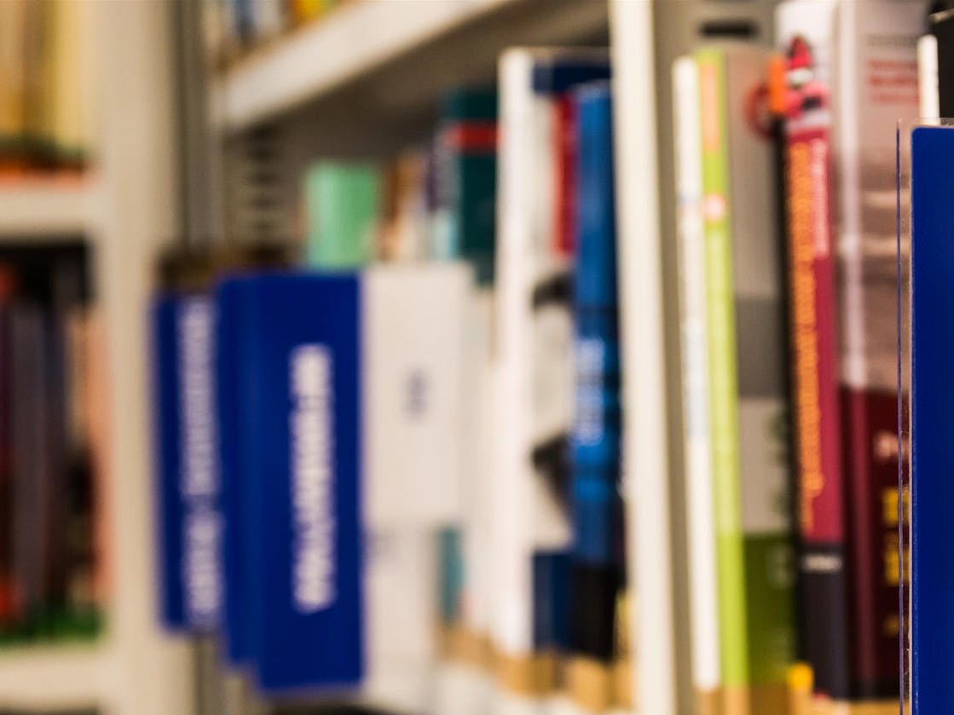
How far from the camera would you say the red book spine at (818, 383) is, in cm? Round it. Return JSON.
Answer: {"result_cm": 88}
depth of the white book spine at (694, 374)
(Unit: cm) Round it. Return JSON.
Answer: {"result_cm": 94}
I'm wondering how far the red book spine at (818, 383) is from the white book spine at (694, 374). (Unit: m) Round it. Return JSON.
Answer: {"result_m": 0.07}
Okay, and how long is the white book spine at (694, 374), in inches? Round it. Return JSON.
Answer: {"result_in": 9}
